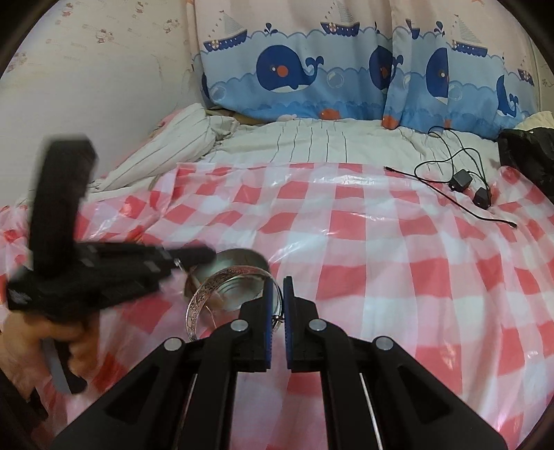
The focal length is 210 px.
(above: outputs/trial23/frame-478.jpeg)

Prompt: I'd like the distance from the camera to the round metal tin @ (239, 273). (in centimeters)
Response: 16.6 cm

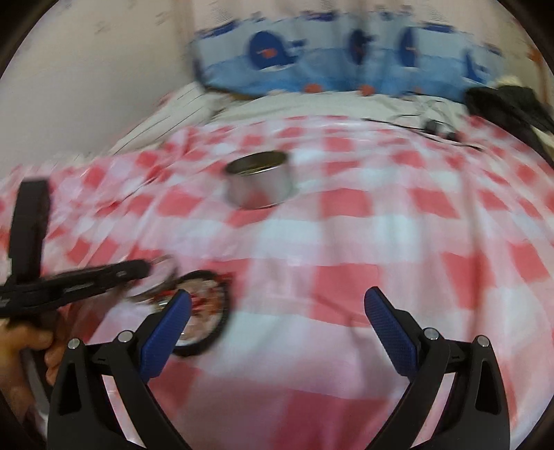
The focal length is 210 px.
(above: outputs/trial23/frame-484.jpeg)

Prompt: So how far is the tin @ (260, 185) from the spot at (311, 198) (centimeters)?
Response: 6.4 cm

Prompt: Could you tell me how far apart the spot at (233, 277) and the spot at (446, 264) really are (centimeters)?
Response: 18.3 cm

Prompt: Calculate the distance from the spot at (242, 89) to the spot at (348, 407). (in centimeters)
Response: 110.5 cm

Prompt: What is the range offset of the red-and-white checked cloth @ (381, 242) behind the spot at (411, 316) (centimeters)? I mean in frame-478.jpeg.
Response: 10.8 cm

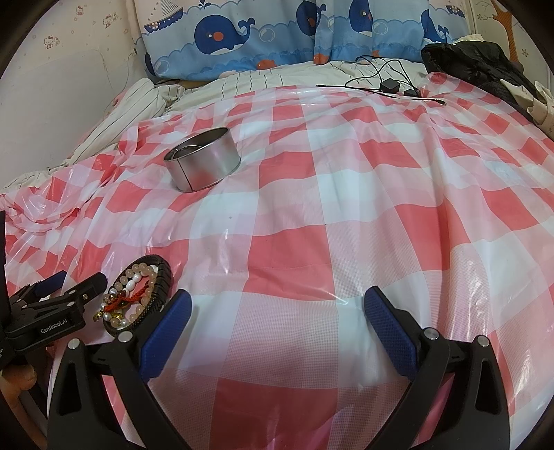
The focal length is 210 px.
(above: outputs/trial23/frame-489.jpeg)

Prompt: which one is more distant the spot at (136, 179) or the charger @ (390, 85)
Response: the charger @ (390, 85)

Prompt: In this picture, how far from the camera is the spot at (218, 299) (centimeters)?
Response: 12.7 cm

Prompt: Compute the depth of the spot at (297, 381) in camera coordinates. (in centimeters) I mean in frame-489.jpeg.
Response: 8.3 cm

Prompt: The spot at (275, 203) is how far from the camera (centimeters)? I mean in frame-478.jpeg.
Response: 40.8 cm

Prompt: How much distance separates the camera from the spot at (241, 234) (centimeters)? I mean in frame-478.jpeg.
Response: 34.0 cm

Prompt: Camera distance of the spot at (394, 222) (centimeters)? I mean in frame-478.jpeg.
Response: 30.2 cm

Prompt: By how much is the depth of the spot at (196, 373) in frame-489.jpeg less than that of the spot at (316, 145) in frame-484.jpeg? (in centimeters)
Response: 29.6 cm

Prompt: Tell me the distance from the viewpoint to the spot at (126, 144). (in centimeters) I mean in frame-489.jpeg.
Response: 39.9 cm

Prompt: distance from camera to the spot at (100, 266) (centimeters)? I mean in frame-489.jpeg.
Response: 16.4 cm

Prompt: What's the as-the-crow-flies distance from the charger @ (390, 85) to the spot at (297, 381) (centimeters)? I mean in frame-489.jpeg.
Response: 70.2 cm

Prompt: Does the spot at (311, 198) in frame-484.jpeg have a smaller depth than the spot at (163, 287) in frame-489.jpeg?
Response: no

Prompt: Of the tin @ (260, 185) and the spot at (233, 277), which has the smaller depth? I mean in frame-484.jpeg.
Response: the spot at (233, 277)

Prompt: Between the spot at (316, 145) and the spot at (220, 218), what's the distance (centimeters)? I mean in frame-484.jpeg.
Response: 25.0 cm

